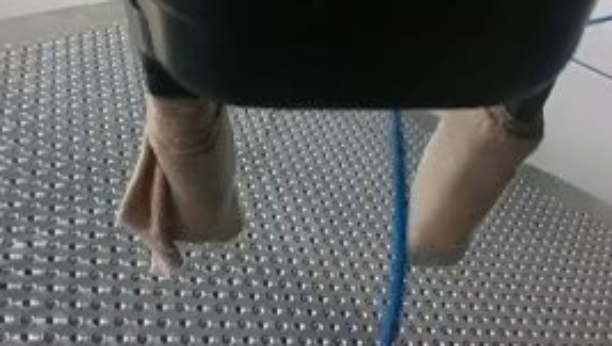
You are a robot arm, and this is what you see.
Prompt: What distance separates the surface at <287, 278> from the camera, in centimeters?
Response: Roughly 54.8 cm.

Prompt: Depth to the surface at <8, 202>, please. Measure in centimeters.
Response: Roughly 51.4 cm.

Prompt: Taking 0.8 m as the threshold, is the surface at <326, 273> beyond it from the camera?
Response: No.

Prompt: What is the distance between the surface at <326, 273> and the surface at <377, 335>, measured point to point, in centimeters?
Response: Roughly 7.0 cm.

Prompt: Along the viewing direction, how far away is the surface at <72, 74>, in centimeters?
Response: Roughly 70.0 cm.

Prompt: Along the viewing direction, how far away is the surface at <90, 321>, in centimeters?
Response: Roughly 44.6 cm.

